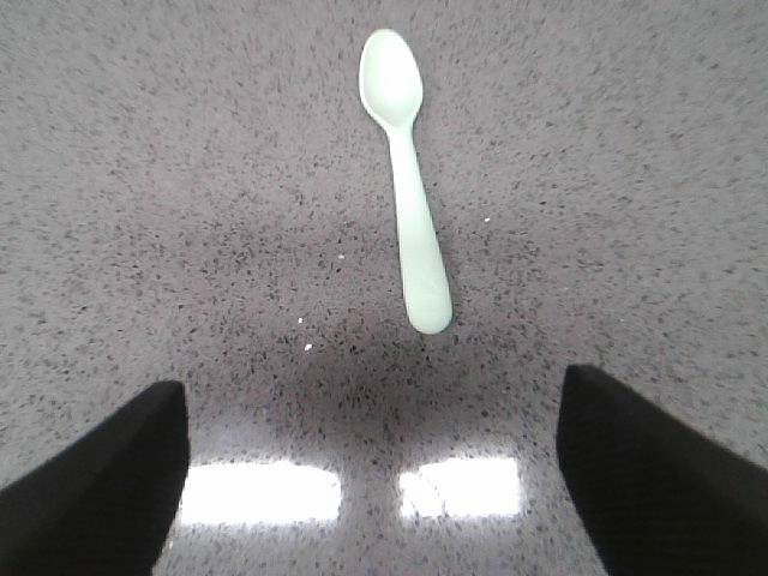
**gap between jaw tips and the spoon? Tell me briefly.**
Estimated at 8.7 inches.

